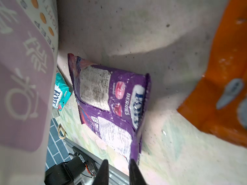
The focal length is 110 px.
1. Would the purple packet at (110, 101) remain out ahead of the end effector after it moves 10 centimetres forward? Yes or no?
No
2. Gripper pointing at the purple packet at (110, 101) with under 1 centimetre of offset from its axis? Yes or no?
No
